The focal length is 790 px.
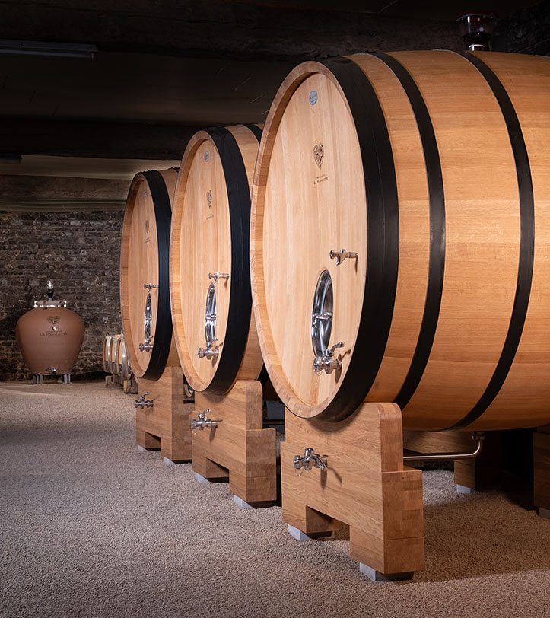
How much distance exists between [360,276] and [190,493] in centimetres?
170

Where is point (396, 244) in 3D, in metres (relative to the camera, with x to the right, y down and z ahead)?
(0.32, -0.17, 2.06)

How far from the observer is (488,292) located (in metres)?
2.12

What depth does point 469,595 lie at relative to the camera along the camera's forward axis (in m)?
2.07

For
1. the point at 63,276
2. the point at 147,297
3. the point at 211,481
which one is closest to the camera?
the point at 211,481

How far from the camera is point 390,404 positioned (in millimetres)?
2211

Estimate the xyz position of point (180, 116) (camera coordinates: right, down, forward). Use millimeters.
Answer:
(-976, -1995, 8211)

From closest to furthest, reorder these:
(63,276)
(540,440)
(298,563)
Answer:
(298,563) < (540,440) < (63,276)

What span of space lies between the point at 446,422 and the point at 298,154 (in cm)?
101

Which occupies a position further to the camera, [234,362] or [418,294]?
[234,362]

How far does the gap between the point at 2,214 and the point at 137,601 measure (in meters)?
9.68

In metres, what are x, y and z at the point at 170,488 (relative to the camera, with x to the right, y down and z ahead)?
(-0.47, 0.81, 3.56)

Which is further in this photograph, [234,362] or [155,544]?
[234,362]

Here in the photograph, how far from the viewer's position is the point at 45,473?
394cm

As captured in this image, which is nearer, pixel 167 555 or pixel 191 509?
pixel 167 555

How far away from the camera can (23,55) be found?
590cm

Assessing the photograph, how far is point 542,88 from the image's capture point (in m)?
2.30

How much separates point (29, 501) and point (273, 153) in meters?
1.76

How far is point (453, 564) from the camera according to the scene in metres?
2.35

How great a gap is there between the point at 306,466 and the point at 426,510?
0.74 metres

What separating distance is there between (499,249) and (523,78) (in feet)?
1.83

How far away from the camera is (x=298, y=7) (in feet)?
17.9

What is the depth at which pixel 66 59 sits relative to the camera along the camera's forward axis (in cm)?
615
